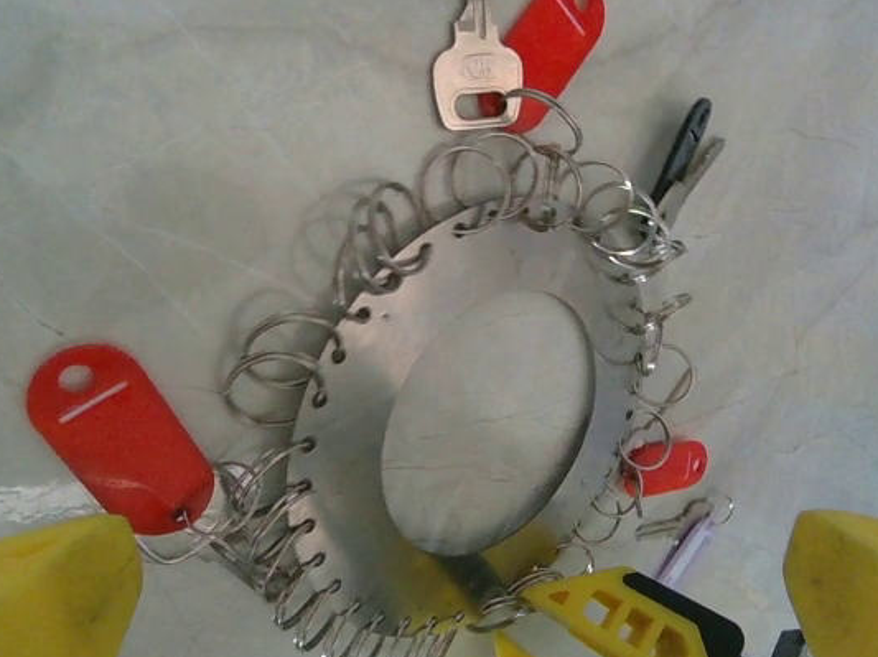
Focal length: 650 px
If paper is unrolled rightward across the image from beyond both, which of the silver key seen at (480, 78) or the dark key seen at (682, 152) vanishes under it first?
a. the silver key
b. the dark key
a.
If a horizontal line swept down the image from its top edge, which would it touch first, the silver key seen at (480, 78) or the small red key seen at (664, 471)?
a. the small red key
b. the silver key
b.
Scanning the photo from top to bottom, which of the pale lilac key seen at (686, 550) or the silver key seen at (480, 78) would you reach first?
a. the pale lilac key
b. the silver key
b.
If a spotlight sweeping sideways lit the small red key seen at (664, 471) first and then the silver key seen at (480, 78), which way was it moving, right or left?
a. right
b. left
b.
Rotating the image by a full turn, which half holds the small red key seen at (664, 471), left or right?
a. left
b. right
b.
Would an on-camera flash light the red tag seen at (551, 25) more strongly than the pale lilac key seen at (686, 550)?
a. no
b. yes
b.
